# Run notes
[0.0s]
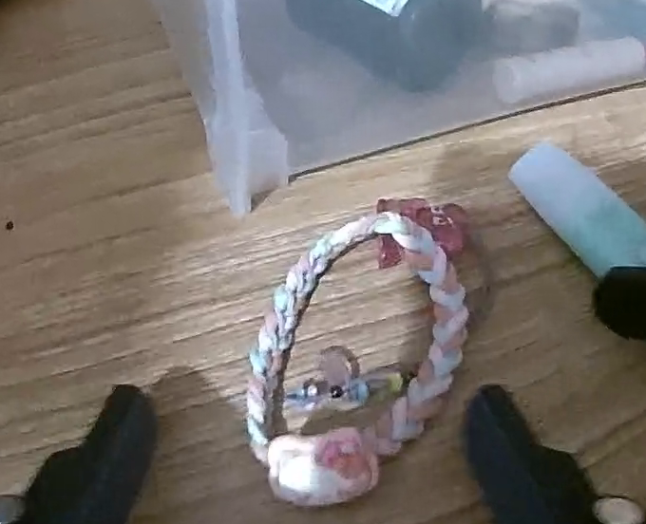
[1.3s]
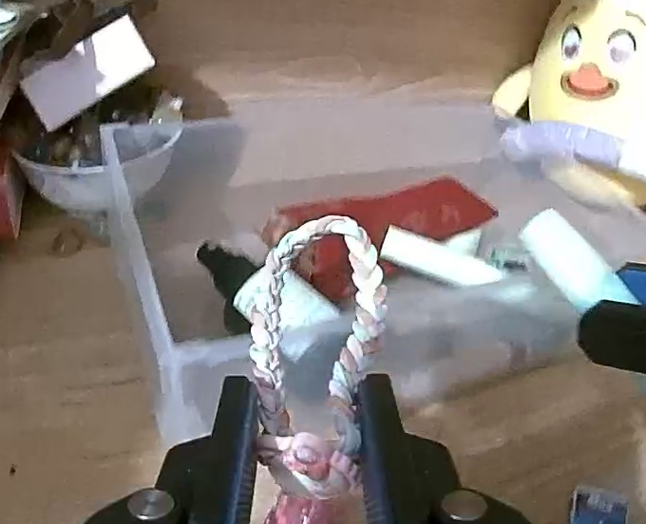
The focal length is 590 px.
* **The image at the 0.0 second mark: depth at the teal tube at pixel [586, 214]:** 14.7 cm
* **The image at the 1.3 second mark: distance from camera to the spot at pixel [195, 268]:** 31.9 cm
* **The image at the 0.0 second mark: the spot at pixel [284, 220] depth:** 15.8 cm
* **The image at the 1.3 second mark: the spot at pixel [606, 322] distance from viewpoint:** 14.8 cm
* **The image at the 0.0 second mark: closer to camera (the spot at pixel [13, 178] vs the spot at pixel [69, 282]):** The spot at pixel [69, 282]
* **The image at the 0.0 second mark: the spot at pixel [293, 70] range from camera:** 13.1 cm
